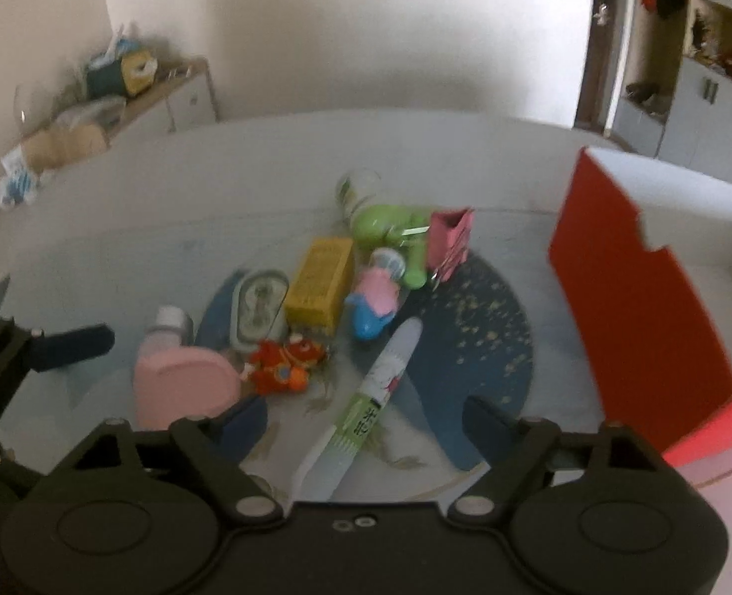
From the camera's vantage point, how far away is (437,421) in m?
0.204

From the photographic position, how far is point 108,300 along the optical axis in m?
0.289

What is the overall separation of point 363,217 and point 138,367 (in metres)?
0.189

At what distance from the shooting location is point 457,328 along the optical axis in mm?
248

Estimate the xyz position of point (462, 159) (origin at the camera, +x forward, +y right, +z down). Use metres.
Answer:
(0.418, 0.116, -0.168)

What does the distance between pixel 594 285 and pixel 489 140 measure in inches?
12.57

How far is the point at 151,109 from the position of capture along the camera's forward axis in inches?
28.55

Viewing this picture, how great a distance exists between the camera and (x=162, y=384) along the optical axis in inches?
6.73

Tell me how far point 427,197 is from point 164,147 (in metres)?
0.458

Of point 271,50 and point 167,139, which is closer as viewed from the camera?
point 167,139

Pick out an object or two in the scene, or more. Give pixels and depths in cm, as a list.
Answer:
- low sideboard (175,98): 82.7 cm
- tissue box (125,70): 69.5 cm

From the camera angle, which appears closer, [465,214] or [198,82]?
[465,214]

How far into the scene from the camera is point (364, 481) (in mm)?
182

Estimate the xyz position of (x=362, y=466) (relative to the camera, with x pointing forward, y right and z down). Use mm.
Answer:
(188, -2, 92)

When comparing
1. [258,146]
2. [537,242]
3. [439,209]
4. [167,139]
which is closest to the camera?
[537,242]

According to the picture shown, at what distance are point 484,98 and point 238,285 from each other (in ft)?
3.772

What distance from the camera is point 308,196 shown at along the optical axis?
372mm

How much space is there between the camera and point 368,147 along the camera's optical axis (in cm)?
44.6
